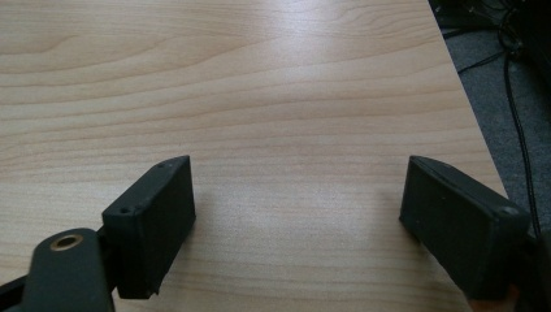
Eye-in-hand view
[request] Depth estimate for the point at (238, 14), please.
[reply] Approx. 15.9 cm
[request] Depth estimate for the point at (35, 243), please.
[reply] Approx. 9.9 cm
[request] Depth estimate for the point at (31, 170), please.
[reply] Approx. 11.2 cm
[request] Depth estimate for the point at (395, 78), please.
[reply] Approx. 13.6 cm
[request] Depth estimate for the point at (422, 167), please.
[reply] Approx. 8.0 cm
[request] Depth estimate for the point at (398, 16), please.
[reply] Approx. 15.9 cm
